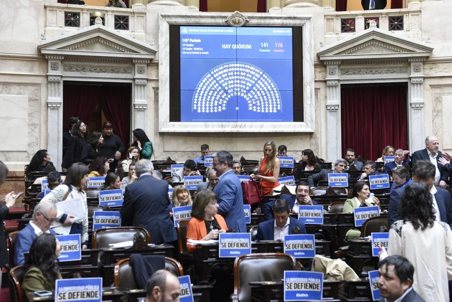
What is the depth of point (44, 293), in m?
4.879
